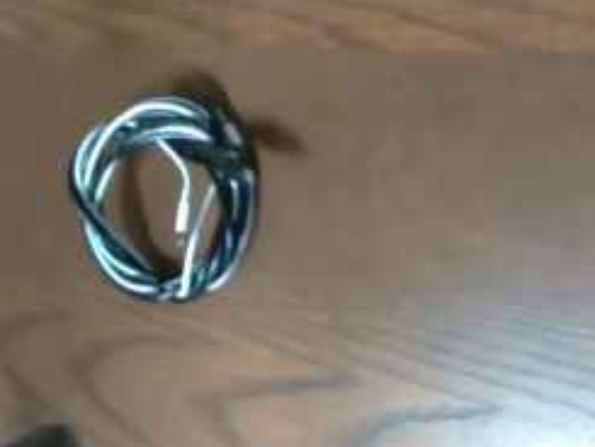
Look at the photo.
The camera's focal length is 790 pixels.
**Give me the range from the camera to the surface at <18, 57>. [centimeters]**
It's about 58.7 cm away.

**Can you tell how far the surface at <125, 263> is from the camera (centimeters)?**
The surface at <125, 263> sits about 50.2 cm away.

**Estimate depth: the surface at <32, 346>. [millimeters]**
Looks like 581 mm.

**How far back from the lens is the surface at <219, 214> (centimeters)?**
About 46.5 cm from the camera.

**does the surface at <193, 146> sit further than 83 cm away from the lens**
no

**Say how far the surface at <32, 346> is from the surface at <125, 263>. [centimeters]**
The distance is about 12.3 cm.

